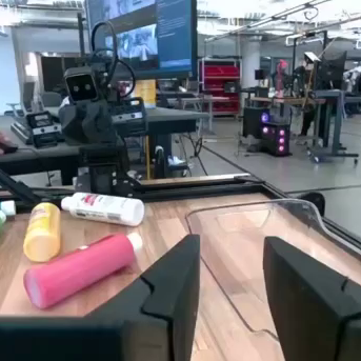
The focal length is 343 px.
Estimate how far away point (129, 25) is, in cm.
117.3
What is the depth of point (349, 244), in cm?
54.4
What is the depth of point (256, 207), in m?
0.734
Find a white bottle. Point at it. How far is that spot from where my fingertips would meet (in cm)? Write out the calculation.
Where the fingertips would meet: at (232, 249), depth ≈ 10.9 cm
White bottle: at (103, 206), depth ≈ 62.3 cm
Forward = object depth − fingertip depth = 62.3 − 10.9 = 51.4 cm
Right of the fingertips ≈ -18.5 cm
Down from the fingertips ≈ 1.0 cm
Distance = √(forward² + right² + down²) = √(51.4² + (-18.5)² + 1.0²) = 54.6 cm
